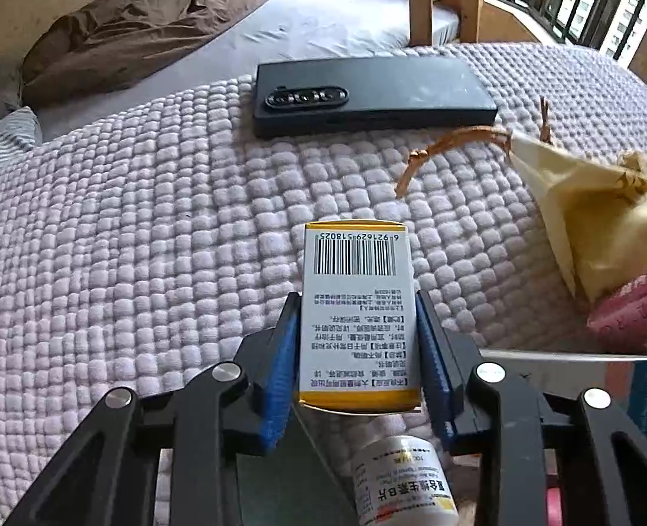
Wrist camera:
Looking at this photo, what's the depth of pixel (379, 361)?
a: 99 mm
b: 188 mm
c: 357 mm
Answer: a
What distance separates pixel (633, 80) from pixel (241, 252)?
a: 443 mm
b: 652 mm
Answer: a
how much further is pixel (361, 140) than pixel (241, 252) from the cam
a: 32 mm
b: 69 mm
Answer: a
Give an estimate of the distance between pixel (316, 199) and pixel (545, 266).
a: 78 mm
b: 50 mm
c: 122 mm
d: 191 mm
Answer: c
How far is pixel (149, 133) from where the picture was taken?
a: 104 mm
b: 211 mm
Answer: b
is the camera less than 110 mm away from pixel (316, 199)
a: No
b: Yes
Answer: a
